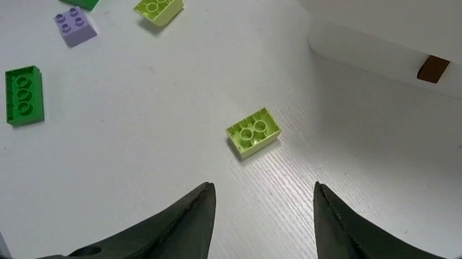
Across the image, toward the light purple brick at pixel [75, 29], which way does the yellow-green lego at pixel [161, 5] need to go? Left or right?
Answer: left
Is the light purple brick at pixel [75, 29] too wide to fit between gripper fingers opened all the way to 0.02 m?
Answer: yep
